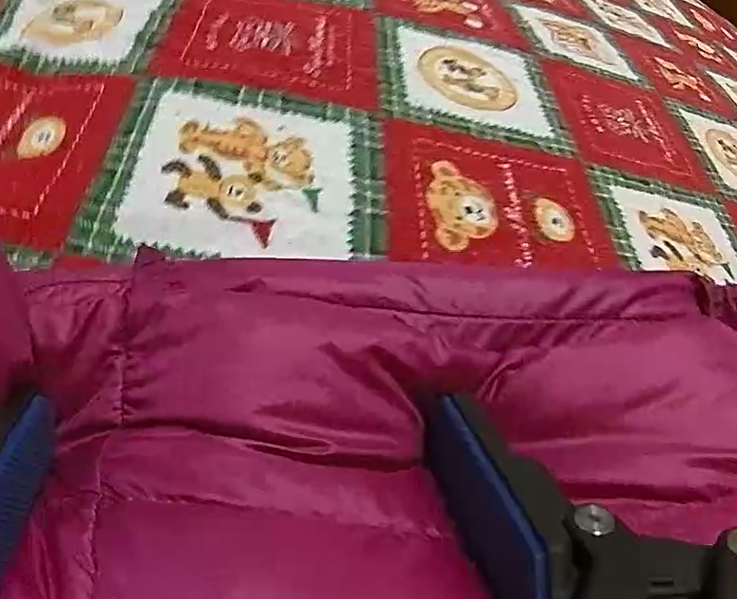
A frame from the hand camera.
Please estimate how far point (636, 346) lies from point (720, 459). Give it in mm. 35 mm
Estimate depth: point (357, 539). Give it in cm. 9.4 cm
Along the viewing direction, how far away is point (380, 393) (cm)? 11.5 cm
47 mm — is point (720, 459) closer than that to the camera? no
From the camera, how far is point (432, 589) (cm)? 8.6 cm
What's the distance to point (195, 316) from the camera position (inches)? 4.4 in
